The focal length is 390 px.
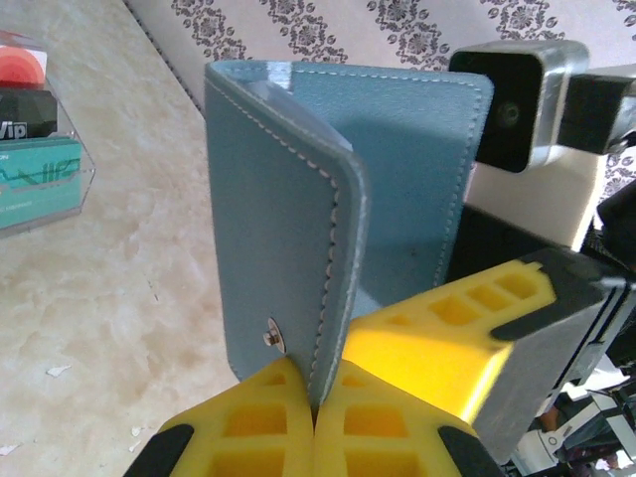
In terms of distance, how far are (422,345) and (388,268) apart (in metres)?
0.08

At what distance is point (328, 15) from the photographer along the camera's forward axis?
2.033 ft

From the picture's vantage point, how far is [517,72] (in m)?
0.13

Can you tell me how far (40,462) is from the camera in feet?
0.76

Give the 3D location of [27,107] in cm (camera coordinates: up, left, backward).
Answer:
(9.9, 21.1, -28.6)

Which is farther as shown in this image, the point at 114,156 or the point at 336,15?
the point at 336,15

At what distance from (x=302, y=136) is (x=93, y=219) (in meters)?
0.35

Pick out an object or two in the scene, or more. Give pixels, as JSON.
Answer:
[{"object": "clear case", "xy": [60, 214]}]

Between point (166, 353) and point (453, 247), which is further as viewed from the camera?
point (166, 353)

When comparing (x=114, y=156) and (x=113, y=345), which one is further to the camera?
(x=114, y=156)

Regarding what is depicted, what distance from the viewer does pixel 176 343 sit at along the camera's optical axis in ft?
1.18

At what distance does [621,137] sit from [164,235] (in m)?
0.39

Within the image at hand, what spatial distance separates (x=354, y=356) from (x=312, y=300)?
0.03 meters

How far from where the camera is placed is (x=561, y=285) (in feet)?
0.36

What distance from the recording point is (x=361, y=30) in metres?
0.61

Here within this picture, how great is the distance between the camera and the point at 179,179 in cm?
49.8

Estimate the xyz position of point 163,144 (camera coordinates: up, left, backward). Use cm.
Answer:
(12.7, 19.3, -50.9)

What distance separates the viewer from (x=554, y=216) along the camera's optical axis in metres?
0.14
